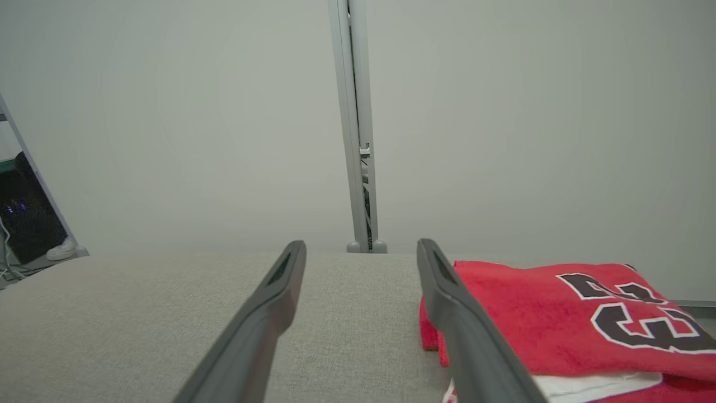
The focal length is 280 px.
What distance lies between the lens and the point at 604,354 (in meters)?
0.18

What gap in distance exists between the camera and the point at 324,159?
26.01 inches

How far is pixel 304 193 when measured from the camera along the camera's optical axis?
704 millimetres

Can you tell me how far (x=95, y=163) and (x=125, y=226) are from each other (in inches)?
7.83

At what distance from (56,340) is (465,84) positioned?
73.6 centimetres

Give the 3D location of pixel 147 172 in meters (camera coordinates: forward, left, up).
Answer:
(0.724, 0.557, 0.074)

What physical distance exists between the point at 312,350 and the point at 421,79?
19.64 inches

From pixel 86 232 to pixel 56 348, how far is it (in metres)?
0.74

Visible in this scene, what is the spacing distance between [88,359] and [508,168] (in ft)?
2.38

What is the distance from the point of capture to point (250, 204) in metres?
0.73

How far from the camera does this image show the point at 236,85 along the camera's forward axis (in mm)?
602

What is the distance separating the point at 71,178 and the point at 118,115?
286mm

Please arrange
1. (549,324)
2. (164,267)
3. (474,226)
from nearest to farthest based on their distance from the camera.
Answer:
(549,324) < (164,267) < (474,226)

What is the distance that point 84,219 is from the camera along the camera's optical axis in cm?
82.0

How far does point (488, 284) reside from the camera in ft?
0.79

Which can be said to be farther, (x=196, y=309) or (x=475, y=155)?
(x=475, y=155)

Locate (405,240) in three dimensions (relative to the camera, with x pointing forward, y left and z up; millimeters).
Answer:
(723, -126, -104)

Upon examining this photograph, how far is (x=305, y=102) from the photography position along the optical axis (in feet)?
1.98

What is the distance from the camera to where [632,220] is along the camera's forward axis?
1.893 ft

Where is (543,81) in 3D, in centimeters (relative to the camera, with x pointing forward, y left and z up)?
(49.8, -34.2, 21.9)

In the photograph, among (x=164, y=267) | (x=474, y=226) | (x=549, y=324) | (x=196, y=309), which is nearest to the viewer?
(x=549, y=324)

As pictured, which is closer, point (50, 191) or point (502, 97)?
point (502, 97)

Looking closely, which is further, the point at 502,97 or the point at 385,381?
the point at 502,97
